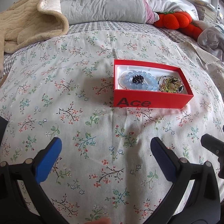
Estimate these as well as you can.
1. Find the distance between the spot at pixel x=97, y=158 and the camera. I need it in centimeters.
18.0 cm
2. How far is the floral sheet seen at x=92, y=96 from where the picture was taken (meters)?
0.244 m
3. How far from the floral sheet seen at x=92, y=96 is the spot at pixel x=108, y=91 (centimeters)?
4.0 cm
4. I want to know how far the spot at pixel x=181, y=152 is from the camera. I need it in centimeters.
17.4 cm
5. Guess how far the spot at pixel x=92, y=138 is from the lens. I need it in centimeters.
19.7 cm
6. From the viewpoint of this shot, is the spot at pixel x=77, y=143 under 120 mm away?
no
